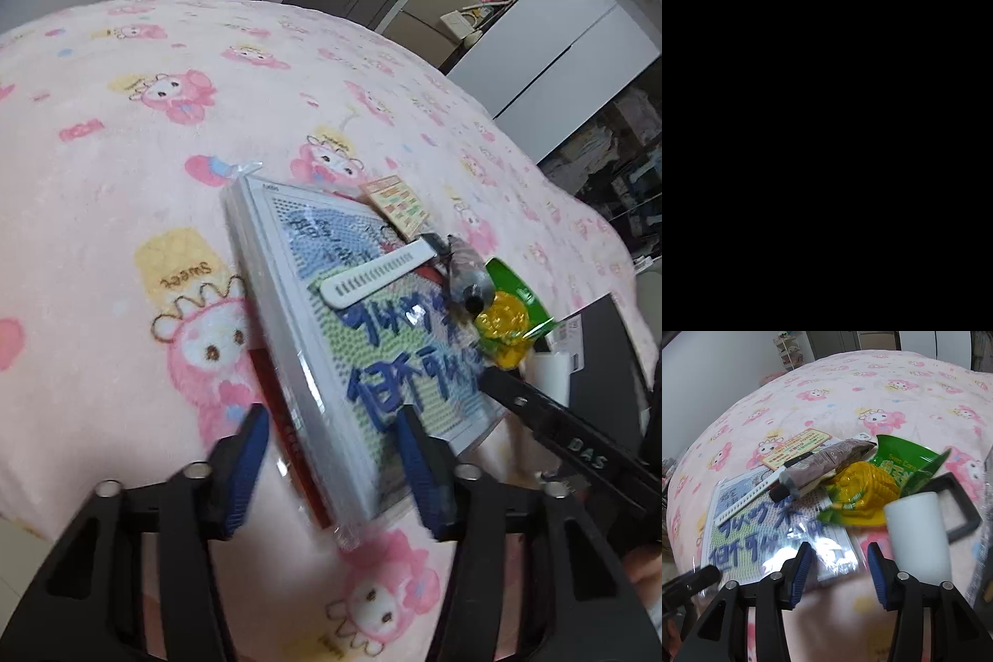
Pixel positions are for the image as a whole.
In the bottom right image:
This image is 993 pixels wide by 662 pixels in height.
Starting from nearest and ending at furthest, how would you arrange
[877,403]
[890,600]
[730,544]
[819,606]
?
[890,600]
[819,606]
[730,544]
[877,403]

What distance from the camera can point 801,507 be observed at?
0.152 metres

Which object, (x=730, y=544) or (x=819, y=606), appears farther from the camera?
(x=730, y=544)

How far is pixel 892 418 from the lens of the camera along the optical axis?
22.3 cm

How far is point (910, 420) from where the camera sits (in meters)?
0.212

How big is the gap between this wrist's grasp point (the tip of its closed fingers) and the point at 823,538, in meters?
0.016

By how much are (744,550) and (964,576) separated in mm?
212

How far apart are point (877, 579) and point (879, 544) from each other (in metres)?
0.055

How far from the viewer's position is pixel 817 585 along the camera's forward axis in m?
0.121

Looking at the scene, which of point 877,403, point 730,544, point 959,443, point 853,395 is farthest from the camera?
point 853,395

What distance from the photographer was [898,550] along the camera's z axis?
0.095m

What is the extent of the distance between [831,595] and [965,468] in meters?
0.211

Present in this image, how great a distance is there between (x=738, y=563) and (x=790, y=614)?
0.068 metres

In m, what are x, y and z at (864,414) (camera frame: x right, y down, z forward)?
(0.063, -0.145, 0.245)

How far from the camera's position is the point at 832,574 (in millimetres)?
114

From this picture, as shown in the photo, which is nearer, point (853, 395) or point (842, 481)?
point (842, 481)

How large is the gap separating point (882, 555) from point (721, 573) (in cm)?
15.5

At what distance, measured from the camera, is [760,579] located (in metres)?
0.115

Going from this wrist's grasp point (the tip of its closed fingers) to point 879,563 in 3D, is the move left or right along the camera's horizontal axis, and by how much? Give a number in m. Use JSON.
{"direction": "right", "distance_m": 0.021}

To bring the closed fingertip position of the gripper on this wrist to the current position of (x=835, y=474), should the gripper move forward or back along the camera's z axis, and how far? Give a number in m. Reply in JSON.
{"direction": "forward", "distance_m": 0.031}

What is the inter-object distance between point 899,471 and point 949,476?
0.193ft

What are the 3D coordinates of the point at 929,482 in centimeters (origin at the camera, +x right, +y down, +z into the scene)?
(10.5, -1.6, 13.7)

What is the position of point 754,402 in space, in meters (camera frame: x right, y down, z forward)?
(-0.283, -0.360, 0.477)

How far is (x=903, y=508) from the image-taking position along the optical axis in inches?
3.96

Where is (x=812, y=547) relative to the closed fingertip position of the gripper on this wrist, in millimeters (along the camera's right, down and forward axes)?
(-24, 0, 1)

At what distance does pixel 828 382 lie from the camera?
398mm

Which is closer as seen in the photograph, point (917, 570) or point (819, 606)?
point (917, 570)
